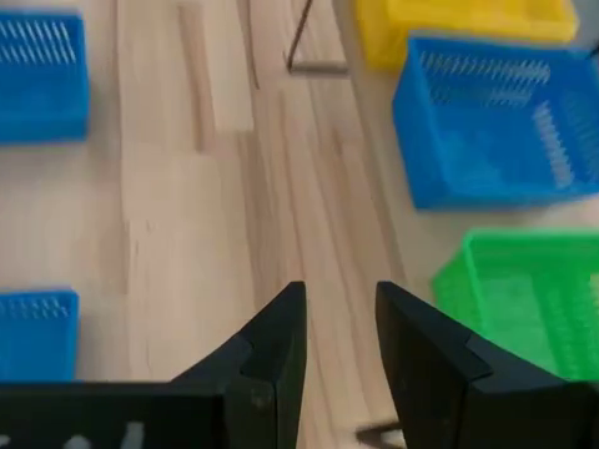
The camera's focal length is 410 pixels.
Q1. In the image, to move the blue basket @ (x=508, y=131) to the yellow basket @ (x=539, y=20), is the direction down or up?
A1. Up

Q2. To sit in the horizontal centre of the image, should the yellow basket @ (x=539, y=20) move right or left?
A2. Left

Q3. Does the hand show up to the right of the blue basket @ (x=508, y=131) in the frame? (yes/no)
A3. No

